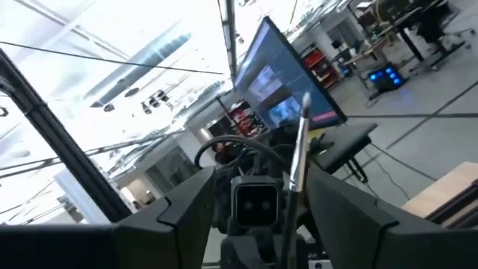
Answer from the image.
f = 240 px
L/R of the brush located at <296, 161> w.r.t. gripper	right
remaining stroke from fingertips to the brush located at <296, 161>	2 cm
